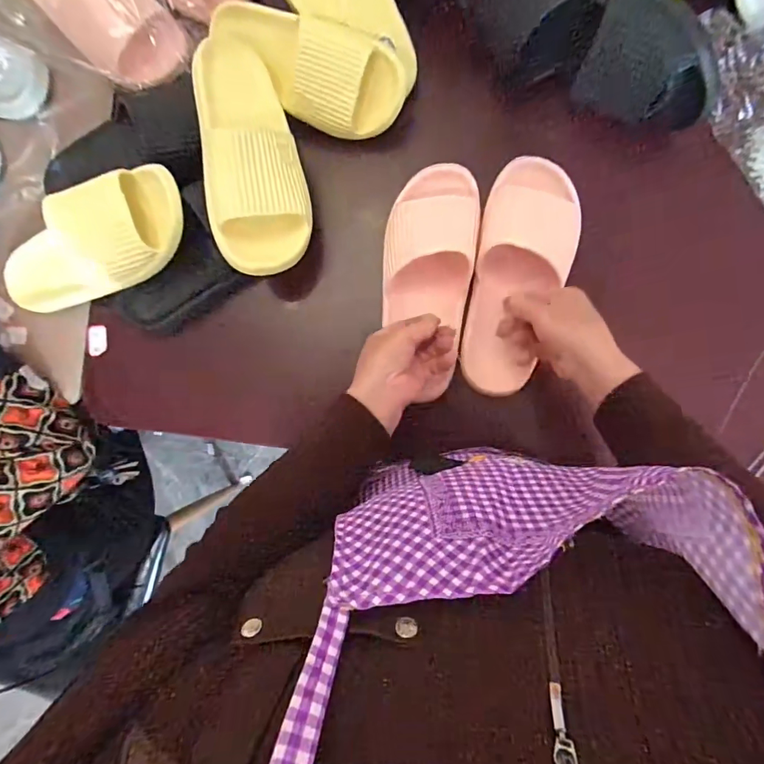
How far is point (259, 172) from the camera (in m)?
0.445
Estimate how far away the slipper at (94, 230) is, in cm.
51.3
